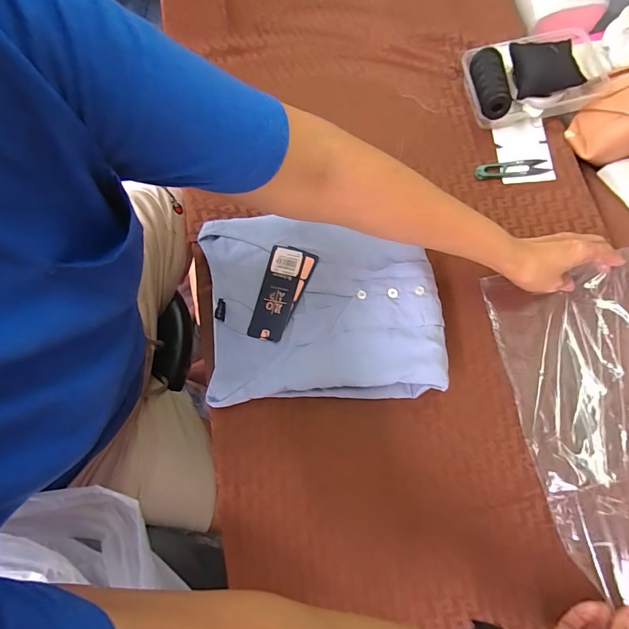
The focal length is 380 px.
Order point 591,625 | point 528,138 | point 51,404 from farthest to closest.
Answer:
point 528,138 → point 591,625 → point 51,404

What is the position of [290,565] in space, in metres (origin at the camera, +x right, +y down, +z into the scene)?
(-0.025, 0.270, 0.404)

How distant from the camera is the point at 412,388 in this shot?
44.6cm

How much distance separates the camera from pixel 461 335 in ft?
1.517

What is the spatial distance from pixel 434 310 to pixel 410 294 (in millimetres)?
33

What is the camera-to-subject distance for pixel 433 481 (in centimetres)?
43.3

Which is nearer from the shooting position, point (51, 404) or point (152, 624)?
point (152, 624)

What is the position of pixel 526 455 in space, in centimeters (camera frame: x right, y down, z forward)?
(24.6, 16.4, 43.6)

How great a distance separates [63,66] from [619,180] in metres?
0.665

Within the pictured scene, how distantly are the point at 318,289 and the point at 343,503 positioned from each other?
0.813 ft

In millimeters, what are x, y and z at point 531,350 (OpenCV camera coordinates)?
(268, 45, 466)

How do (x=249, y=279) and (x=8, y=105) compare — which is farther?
(x=249, y=279)

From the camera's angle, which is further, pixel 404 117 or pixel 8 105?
pixel 404 117

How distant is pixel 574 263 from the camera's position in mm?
412

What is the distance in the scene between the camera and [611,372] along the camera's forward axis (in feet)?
1.387

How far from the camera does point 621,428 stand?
40.3 cm

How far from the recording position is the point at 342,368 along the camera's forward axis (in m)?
0.431

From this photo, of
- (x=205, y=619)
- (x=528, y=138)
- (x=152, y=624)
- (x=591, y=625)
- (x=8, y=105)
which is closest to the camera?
(x=8, y=105)

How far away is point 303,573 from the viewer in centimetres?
40.2

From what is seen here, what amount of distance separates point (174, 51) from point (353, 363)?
12.67 inches

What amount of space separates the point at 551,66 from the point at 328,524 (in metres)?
0.659

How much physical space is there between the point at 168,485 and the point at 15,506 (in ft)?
0.928

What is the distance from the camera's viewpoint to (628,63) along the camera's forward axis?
514 mm
